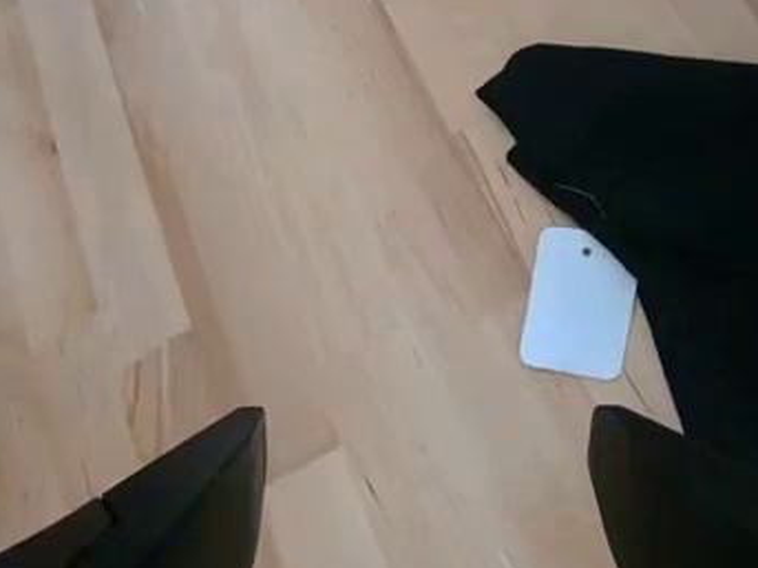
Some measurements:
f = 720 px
Query: Was the camera aimed too far left to have the small white tag located at (x=586, y=286) centred? Format: JSON
Result: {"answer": "yes"}
Query: From the middle of the image, which direction, right or left, should a sideways sweep go so that it reaches the border having never met the small white tag located at (x=586, y=286)? Format: JSON
Result: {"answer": "left"}
